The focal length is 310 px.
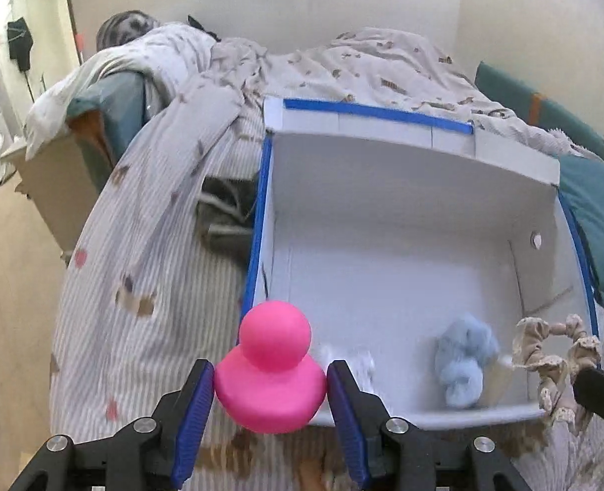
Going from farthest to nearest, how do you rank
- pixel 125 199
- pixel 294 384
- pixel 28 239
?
pixel 28 239 > pixel 125 199 > pixel 294 384

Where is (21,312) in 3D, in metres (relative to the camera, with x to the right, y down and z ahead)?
(-1.094, 0.221, 0.802)

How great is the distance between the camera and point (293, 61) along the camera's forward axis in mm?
1077

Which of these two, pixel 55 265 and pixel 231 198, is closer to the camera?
pixel 231 198

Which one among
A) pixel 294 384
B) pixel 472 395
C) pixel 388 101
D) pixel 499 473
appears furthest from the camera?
pixel 388 101

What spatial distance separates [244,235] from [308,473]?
0.891ft

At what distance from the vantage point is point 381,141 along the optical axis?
0.260 metres

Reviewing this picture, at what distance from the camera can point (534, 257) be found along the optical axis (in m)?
0.306

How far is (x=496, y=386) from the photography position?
0.741ft

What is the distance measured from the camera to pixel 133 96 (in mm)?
465

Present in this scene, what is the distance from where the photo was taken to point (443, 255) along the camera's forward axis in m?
0.344

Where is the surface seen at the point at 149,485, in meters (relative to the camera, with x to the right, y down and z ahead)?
(-0.035, 0.055, 0.048)

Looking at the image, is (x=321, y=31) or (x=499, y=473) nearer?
(x=499, y=473)

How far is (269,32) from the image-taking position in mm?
1281

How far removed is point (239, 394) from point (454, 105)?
1.181 m

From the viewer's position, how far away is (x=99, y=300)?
290 mm

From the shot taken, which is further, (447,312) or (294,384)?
(447,312)

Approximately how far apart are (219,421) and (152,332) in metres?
0.123

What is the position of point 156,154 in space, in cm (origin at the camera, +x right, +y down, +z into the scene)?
(-22.5, -15.0, 43.3)

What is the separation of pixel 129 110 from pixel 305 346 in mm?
541

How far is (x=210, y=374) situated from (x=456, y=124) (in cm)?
54.8

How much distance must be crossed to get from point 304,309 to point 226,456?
0.534 feet

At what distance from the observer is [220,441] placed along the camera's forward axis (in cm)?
20.7
